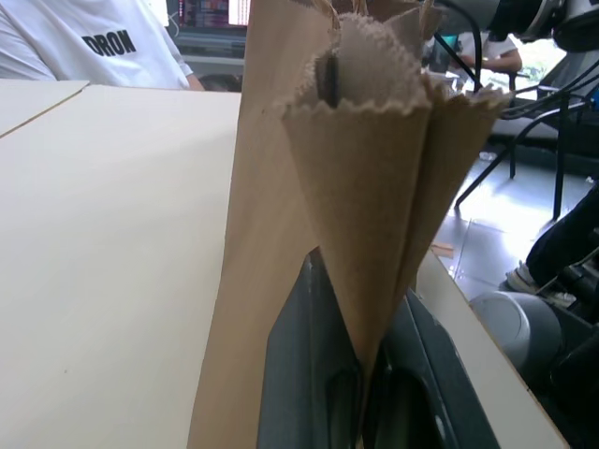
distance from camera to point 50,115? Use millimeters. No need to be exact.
Approx. 441 millimeters.

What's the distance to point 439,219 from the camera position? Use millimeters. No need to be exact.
Approx. 64 millimeters.

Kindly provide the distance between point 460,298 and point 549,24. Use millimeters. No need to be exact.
Approx. 292 millimeters.

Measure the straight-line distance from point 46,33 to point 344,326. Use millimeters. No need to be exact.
Approx. 1075 millimeters.

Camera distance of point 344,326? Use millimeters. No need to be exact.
Approx. 62 millimeters.

